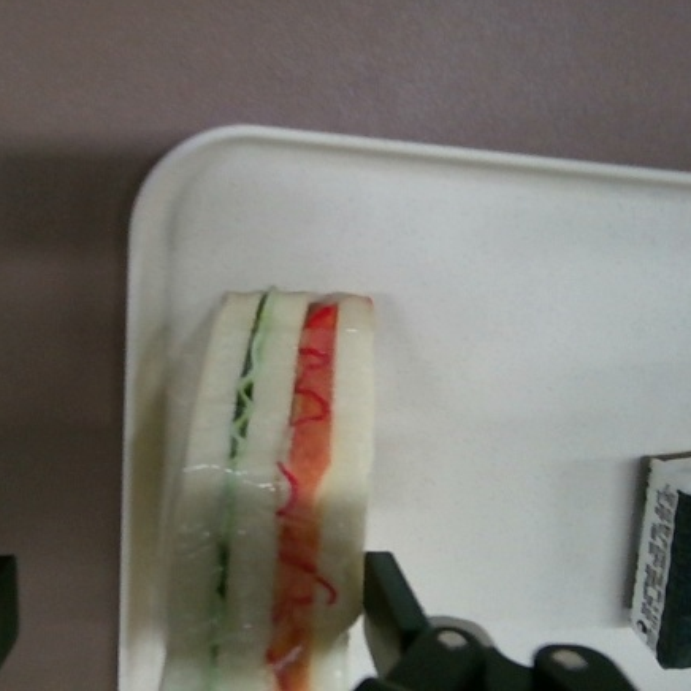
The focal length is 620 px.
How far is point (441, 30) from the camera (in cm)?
18.1
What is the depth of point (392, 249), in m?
0.197
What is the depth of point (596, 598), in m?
0.237
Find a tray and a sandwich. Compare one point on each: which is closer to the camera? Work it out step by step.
Tray: pixel (511, 325), depth ≈ 20.5 cm
Sandwich: pixel (274, 485), depth ≈ 14.0 cm
Depths: 14.0 < 20.5
Closer to the camera: sandwich
